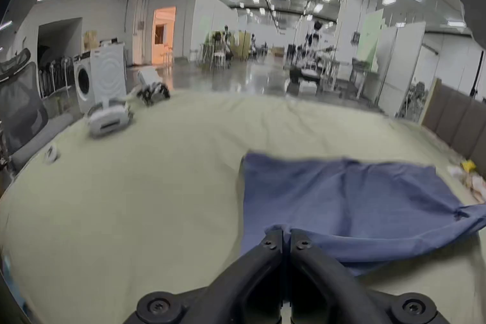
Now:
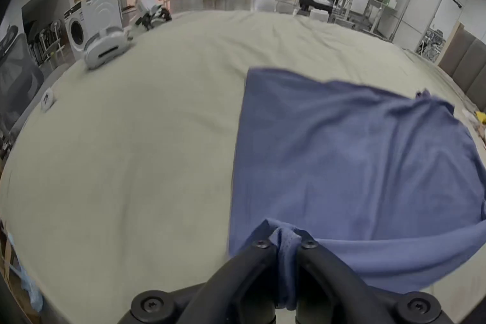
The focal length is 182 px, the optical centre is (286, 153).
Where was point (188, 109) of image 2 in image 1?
[184, 206]
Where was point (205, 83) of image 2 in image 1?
[199, 180]
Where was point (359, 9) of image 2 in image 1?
[345, 76]
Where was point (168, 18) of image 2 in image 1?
[167, 95]
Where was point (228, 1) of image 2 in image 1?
[225, 73]
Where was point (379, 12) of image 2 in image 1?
[363, 78]
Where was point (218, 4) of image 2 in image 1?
[215, 76]
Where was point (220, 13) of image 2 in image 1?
[215, 95]
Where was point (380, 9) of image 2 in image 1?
[363, 74]
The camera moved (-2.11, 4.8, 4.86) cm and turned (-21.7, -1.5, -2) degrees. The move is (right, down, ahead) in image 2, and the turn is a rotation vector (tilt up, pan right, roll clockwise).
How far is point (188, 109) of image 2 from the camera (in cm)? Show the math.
Match in image 1: (184, 206)
Lens distortion: too large to triangulate
Depth: about 26.1 cm
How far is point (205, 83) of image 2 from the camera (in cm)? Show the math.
Match in image 1: (199, 180)
Lens distortion: too large to triangulate
Depth: about 30.5 cm
